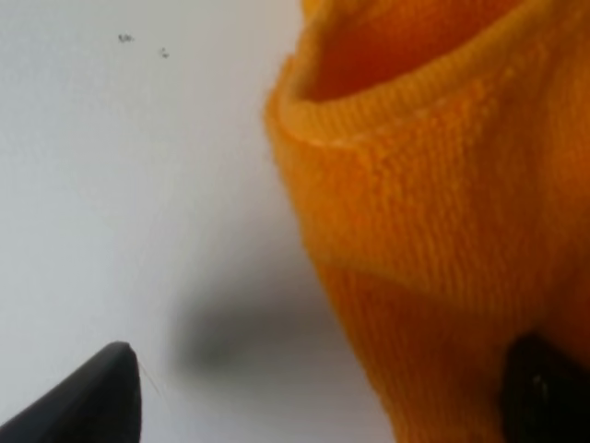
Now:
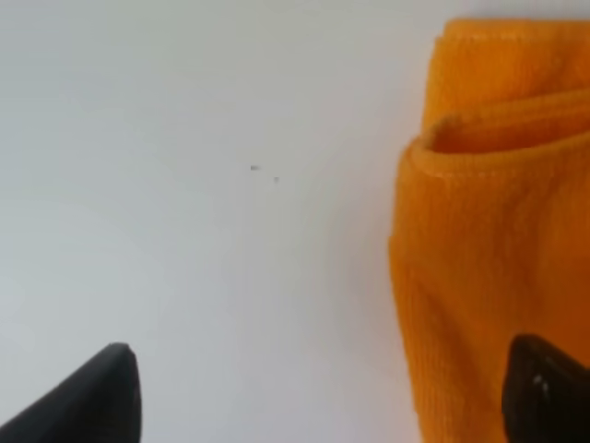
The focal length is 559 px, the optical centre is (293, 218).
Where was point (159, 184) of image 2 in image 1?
out of view
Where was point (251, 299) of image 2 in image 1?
[138, 257]
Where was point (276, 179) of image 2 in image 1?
[159, 57]
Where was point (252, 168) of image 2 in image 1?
[116, 39]
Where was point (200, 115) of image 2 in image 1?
out of view
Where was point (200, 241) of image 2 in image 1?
[45, 168]
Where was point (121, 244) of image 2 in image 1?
out of view
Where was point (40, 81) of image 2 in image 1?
out of view
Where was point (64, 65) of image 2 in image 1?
out of view
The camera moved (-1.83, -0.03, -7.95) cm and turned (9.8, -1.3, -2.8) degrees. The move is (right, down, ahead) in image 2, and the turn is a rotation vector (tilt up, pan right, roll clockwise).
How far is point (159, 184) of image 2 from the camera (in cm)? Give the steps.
In image 1: out of view, so can't triangulate
Depth by eye ≈ 20.9 cm
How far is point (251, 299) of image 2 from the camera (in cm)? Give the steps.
In image 1: (138, 257)
Lens distortion: small
Corrected for the turn = (138, 257) rotated by (-9.8, 1.3, 2.8) degrees = (144, 347)
Disparity in x = 144 - 251 = -107 px
Pixels from centre = 144 - 293 = -149 px
Depth = (focal length × move right - pixels from centre × move ahead) / disparity = (559 × (-1.83) - (-149) × (-7.95)) / (-107) = (-1022.97 - 1184.55) / (-107) = -2207.52 / (-107) = 20.6 cm
